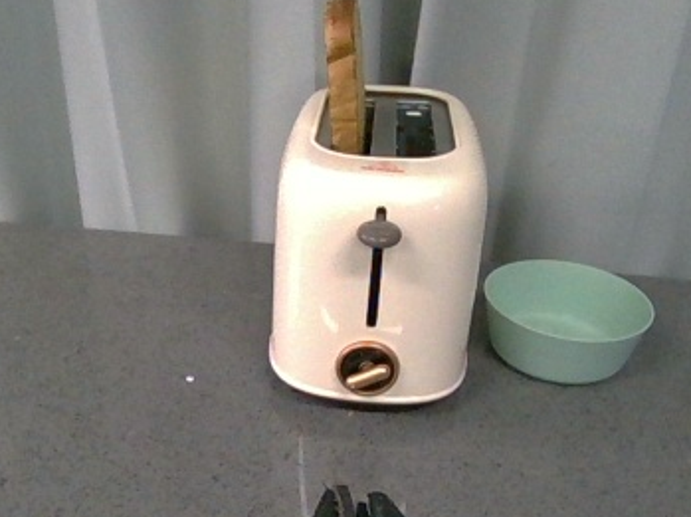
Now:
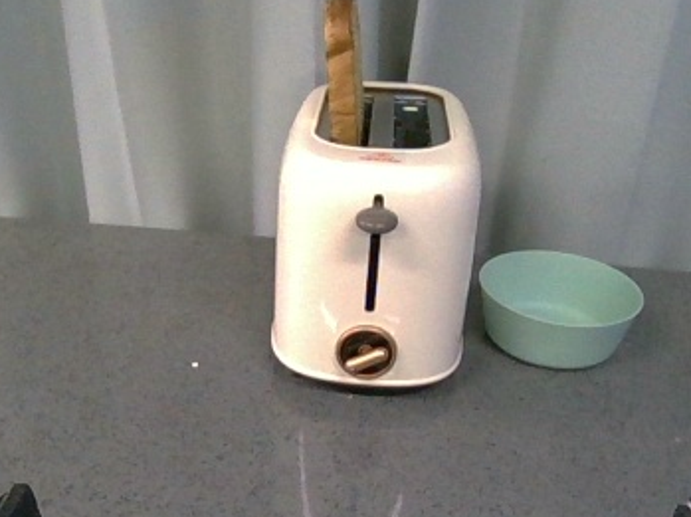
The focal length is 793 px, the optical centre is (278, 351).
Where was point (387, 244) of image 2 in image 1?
[389, 258]
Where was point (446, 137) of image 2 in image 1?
[451, 145]
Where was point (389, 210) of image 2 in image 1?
[391, 223]
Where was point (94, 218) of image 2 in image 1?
[87, 223]
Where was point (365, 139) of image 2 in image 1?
[367, 145]
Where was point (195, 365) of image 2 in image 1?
[190, 379]
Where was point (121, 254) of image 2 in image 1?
[116, 261]
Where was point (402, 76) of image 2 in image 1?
[405, 79]
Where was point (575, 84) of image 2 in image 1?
[582, 88]
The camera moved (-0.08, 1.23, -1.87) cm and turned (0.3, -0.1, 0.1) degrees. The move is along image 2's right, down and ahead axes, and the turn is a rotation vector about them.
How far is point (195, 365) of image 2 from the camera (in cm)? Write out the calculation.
Match in image 1: (190, 379)
Lens distortion: small
With the camera's turn undone = (190, 379) rotated by (-0.3, 0.1, -0.1) degrees = (191, 383)
Parallax in y = 383 - 365 = 18 px
Pixels from centre = 383 - 351 = 32 px
Depth = (focal length * move down - pixels from centre * move ahead) / parallax = (793 * 1.23 - 32 * (-1.87)) / 18 = (975.39 - (-59.84)) / 18 = 1035.23 / 18 = 57.5 cm
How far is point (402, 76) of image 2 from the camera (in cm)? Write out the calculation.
Match in image 1: (405, 79)
Lens distortion: small
With the camera's turn undone = (405, 79) rotated by (-0.3, 0.1, -0.1) degrees = (406, 83)
Parallax in y = 83 - 76 = 7 px, too small to triangulate
Depth ≈ 67.6 cm
